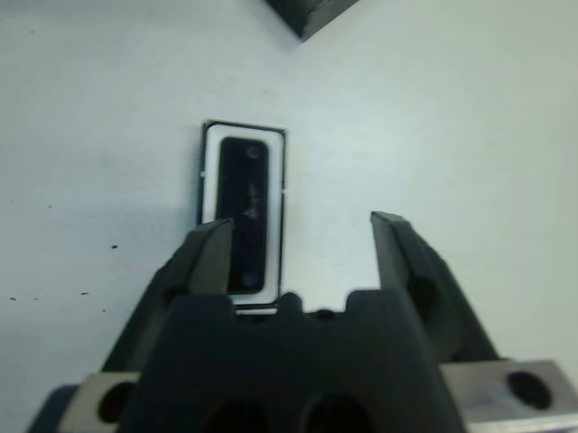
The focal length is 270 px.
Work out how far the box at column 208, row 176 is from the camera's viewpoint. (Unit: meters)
0.152 m

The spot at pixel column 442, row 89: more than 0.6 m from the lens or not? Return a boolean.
false

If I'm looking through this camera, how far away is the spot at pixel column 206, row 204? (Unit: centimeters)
15.0 cm

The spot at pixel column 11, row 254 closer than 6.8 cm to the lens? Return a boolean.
false

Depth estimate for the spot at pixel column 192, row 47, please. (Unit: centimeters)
17.4 cm

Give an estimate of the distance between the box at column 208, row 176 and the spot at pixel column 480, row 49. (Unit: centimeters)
26.6 cm

